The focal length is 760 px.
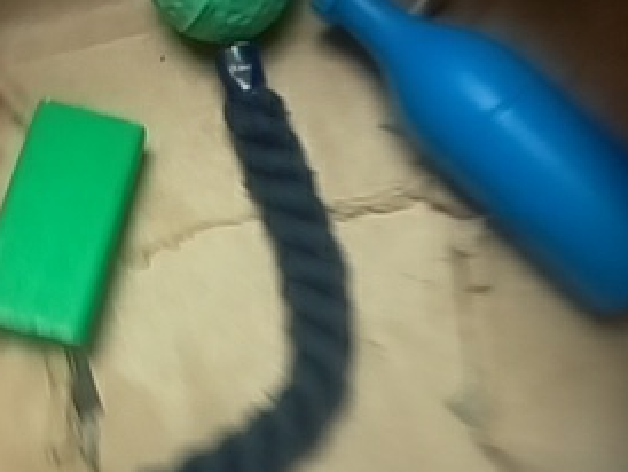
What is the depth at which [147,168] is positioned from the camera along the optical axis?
0.218 metres

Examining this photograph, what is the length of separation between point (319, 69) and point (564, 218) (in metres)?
0.082

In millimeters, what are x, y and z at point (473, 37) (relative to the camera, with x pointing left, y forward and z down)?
(-40, 203, -50)

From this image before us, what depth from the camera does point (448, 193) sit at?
216 millimetres

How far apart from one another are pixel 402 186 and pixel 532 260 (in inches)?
1.59

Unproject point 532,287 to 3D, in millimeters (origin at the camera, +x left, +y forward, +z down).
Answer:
(-59, 212, 14)

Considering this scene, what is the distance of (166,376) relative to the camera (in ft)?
0.654

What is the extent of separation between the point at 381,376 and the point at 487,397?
1.10 inches

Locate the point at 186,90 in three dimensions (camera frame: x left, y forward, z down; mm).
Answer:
(37, 226, -43)

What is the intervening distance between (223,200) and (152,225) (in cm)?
2.1

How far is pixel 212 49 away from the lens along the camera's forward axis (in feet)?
0.754

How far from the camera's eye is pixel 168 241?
8.30 inches

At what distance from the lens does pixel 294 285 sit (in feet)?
0.663

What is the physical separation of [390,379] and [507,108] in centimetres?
7.4

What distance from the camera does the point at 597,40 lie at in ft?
0.729

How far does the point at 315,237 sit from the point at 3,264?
8.1 centimetres

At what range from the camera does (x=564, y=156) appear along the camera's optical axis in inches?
7.54

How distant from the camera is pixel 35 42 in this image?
8.87 inches
